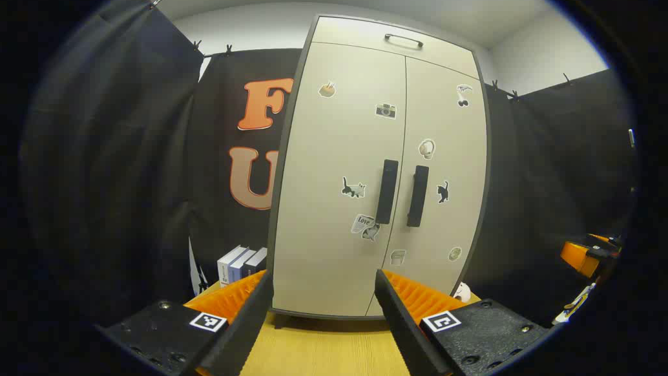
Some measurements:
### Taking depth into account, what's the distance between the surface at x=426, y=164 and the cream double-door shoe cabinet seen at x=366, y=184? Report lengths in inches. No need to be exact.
6

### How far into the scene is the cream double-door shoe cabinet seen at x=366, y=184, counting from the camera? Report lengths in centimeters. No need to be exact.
44

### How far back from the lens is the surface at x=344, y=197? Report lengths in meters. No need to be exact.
0.44

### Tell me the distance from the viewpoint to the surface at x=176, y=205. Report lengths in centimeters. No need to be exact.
84

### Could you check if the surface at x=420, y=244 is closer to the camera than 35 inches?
Yes.

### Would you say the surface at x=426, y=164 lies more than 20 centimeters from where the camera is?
Yes.

